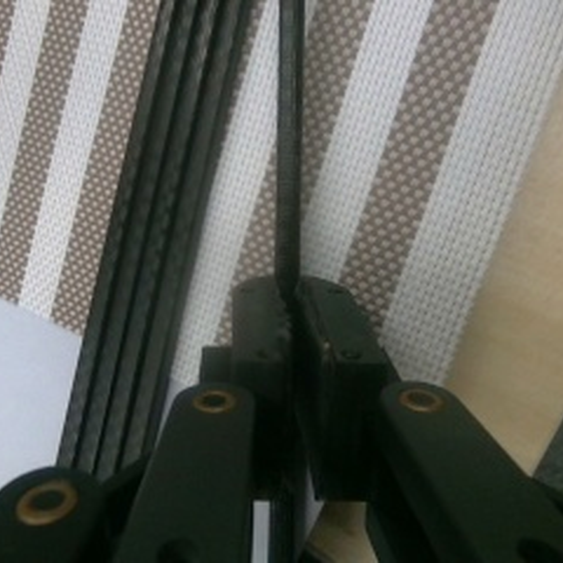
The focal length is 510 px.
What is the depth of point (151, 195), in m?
0.12
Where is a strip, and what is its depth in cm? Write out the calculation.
Location: (456, 31)
Endpoints: (387, 146), (436, 163)
Size in pixels = √((436 − 387)² + (163 − 146)²) = 52 px
Real size ≈ 1.0 cm
Distance from the camera = focal length × real size ÷ size in pixels = 510 × 1.0 ÷ 52 = 9.8 cm
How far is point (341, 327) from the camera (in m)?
0.08
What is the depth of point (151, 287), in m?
0.12
